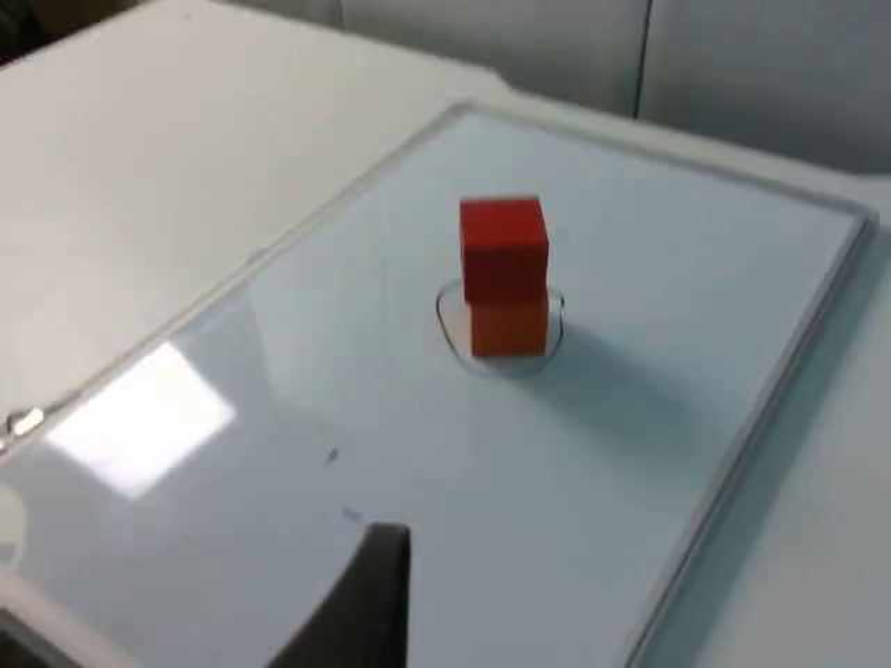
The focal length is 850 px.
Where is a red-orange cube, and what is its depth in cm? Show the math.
Pixel: (503, 230)
Edges: (502, 199), (508, 301)
Size in the image = √((508 - 502)² + (301 - 199)²) = 102 px
Physical size ≈ 6.3 cm
Distance = focal length · physical size / size in the image = 850 · 6.3 / 102 = 52.5 cm
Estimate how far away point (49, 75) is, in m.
0.919
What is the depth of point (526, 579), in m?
0.448
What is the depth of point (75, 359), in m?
0.591
